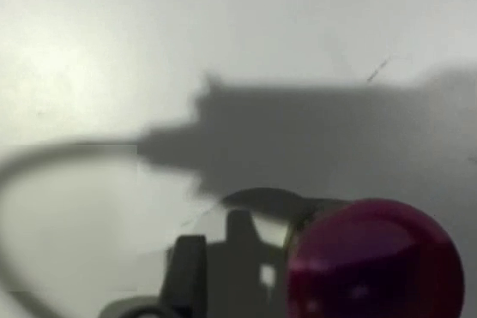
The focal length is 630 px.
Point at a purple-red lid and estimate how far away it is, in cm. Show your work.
Location: (384, 313)
Edges: (286, 289), (464, 289)
Apparent size = 464 - 286 = 178 px
Real size ≈ 5.2 cm
Distance from the camera = focal length · real size / apparent size = 630 · 5.2 / 178 = 18.4 cm
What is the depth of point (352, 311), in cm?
18.3
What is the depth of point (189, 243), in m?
0.147
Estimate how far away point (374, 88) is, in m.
0.227
